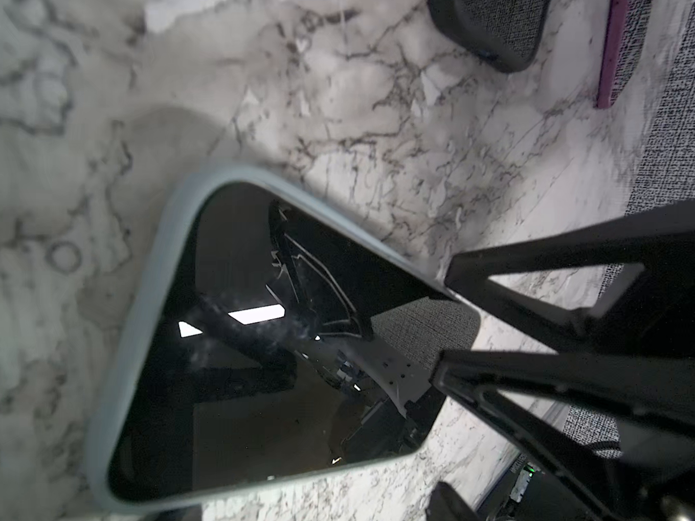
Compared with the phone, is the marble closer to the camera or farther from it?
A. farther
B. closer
B. closer
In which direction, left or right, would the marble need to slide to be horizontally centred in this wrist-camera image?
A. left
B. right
B. right
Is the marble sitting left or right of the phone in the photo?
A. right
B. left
B. left
